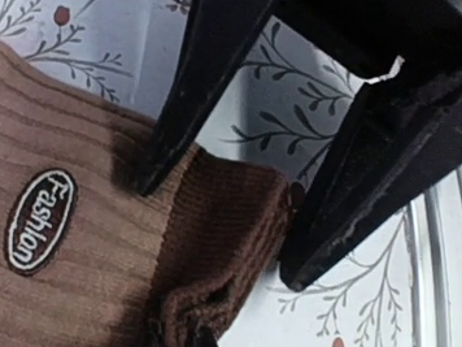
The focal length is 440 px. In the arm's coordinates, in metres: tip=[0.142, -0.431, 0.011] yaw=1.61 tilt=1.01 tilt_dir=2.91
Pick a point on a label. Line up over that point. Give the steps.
Label: pixel (41, 220)
Going straight down, the gripper lands at: (162, 344)
Error right in the picture ≈ -0.033 m
Error up in the picture ≈ 0.027 m
Picture right, in the arm's axes = (cos(yaw), sin(yaw)) = (cos(1.61), sin(1.61)) = (-0.039, 0.999)
Picture up, in the arm's axes = (-sin(yaw), cos(yaw)) = (-0.999, -0.039)
Move = error right · picture right + error up · picture up = -0.033 · (-0.039, 0.999) + 0.027 · (-0.999, -0.039) = (-0.026, -0.034) m
Target = tip + move = (0.142, -0.431) + (-0.026, -0.034) = (0.116, -0.465) m
Distance to move = √((-0.026)² + (-0.034)²) = 0.043 m
Lined up before the move (within 0.02 m)? 0.043 ≥ 0.02, so no
